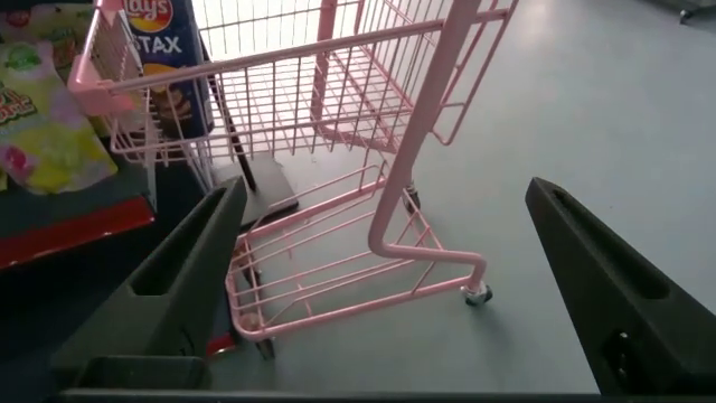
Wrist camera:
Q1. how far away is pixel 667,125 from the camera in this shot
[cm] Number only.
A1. 144.7

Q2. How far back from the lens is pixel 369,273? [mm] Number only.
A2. 1012

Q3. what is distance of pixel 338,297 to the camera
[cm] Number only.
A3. 97.0

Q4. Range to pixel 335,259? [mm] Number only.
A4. 1047

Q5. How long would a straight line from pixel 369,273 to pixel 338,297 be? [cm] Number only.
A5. 10.8

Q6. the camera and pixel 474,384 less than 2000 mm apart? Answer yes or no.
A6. Yes.

